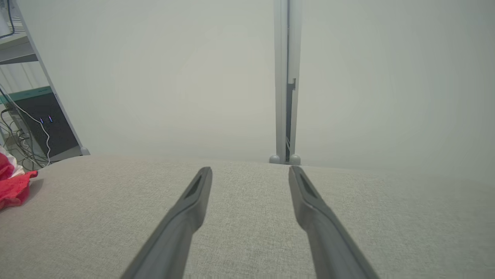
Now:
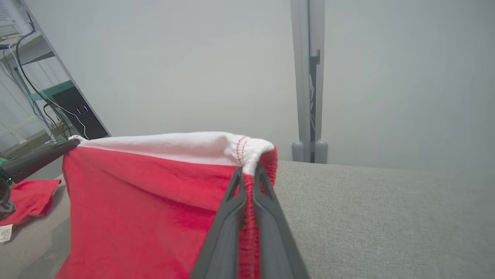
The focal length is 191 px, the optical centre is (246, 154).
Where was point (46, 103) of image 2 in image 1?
[5, 108]
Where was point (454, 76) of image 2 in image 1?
[394, 106]
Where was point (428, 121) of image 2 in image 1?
[378, 141]
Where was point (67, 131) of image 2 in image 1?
[24, 141]
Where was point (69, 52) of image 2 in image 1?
[55, 57]
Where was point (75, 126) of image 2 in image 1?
[35, 135]
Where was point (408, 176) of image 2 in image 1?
[366, 171]
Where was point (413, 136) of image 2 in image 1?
[367, 154]
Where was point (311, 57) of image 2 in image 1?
[288, 84]
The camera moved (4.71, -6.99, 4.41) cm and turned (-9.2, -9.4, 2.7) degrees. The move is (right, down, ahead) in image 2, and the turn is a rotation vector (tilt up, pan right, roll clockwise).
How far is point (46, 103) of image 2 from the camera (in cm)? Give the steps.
Match in image 1: (5, 108)
Lens distortion: too large to triangulate
Depth by eye ≈ 141.0 cm
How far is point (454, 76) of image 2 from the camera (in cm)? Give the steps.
Match in image 1: (394, 106)
Lens distortion: too large to triangulate
Depth by eye ≈ 38.5 cm
